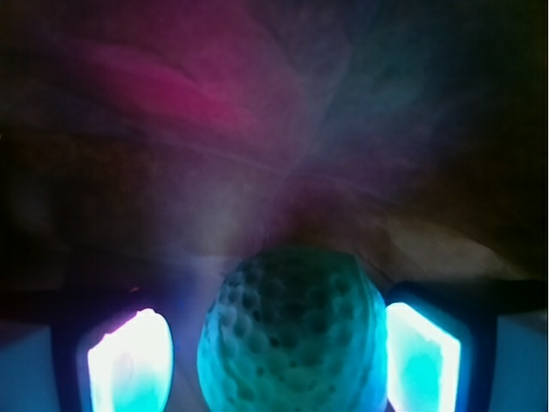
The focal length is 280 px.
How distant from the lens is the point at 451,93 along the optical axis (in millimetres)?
90

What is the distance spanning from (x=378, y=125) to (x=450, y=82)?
0.094ft

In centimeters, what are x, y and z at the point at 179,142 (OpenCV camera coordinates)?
(-2.7, -2.3, 9.5)

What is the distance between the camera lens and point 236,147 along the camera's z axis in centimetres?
9.5

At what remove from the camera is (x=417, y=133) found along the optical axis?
0.09m

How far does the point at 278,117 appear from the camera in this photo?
0.09 m

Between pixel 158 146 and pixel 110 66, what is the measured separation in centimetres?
3.0

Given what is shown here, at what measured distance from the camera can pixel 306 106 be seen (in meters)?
0.09

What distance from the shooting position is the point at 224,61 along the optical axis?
88 millimetres

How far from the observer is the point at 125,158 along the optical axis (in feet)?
0.31

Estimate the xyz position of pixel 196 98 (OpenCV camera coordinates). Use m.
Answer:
(-0.021, -0.036, 0.092)

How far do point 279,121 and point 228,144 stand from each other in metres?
0.02

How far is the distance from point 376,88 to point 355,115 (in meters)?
0.01

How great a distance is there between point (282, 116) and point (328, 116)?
15 mm

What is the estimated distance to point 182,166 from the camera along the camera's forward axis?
9.5cm

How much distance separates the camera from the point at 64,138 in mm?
93

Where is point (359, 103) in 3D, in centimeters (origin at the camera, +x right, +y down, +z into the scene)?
(3.2, -3.5, 9.1)

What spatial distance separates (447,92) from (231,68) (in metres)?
0.07
